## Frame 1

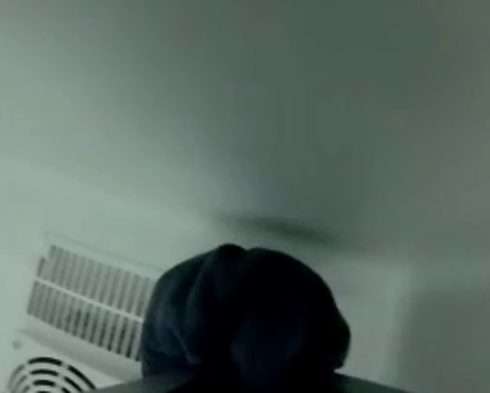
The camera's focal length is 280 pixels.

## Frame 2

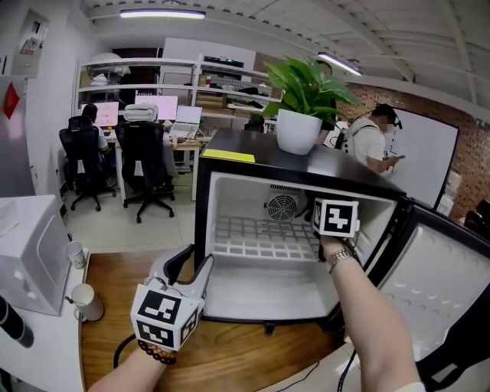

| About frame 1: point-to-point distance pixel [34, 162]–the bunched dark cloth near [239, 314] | 16 cm |
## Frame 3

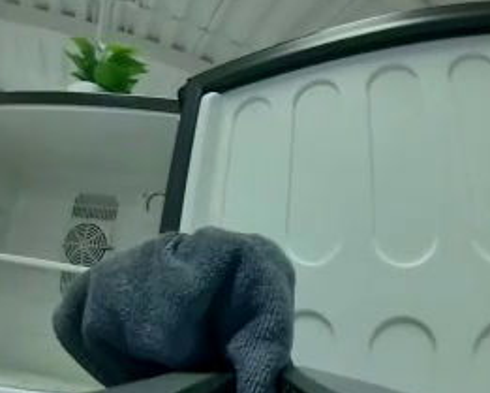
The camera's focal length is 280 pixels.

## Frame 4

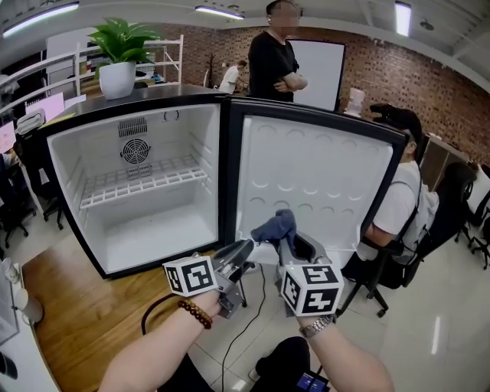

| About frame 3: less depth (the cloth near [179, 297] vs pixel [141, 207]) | the cloth near [179, 297] |
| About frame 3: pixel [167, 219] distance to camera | 25 cm |
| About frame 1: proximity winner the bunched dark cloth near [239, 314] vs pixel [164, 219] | the bunched dark cloth near [239, 314] |
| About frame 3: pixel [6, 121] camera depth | 35 cm |
